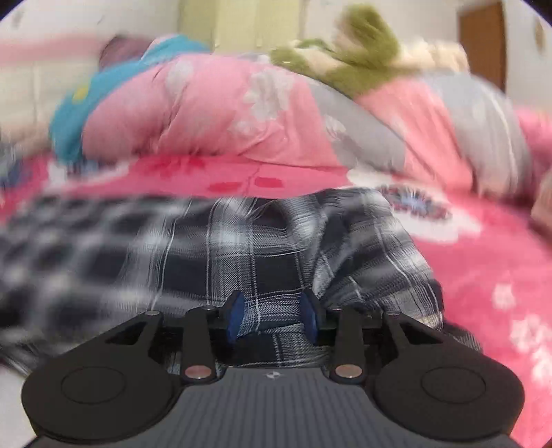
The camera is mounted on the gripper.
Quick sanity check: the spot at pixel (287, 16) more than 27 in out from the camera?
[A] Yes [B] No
[A]
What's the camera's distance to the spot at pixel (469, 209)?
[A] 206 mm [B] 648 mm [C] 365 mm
[C]
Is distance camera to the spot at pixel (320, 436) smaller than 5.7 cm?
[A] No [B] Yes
[B]
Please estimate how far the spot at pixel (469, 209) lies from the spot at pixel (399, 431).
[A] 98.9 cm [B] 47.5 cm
[B]
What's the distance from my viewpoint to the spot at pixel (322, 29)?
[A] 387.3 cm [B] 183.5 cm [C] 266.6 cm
[B]
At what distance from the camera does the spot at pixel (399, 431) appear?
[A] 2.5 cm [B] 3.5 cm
[B]
